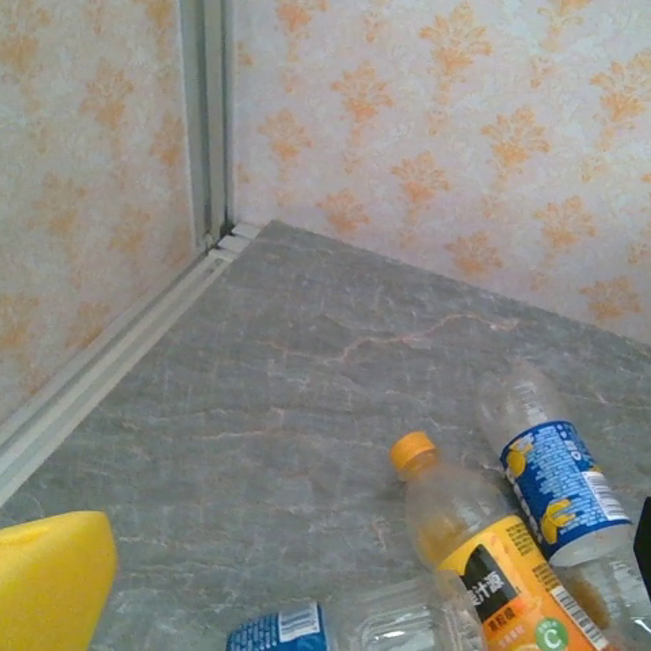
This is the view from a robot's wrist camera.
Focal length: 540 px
Camera's-eye view: which sideways move, right or left, would carry the gripper clear of the orange-labelled bottle at <502, 563>? Left
Is it true that the blue-labelled bottle at <556, 482> is anywhere but the right half of the image? No
